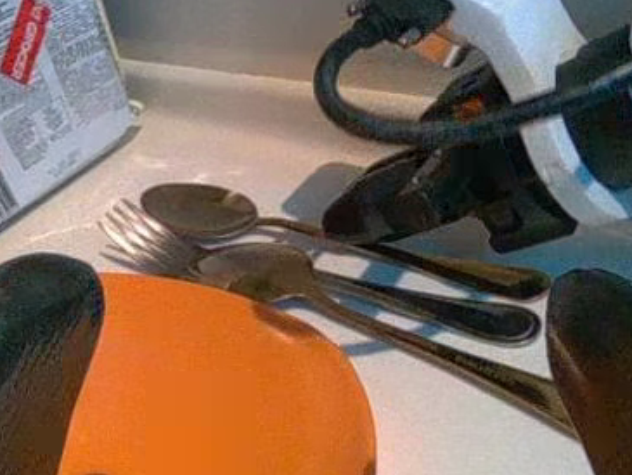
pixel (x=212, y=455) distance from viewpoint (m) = 0.212
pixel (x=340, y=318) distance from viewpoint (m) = 0.258
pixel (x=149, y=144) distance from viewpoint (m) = 0.406
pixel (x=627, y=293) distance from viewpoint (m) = 0.087
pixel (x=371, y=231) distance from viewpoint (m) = 0.261
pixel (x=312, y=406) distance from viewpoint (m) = 0.215
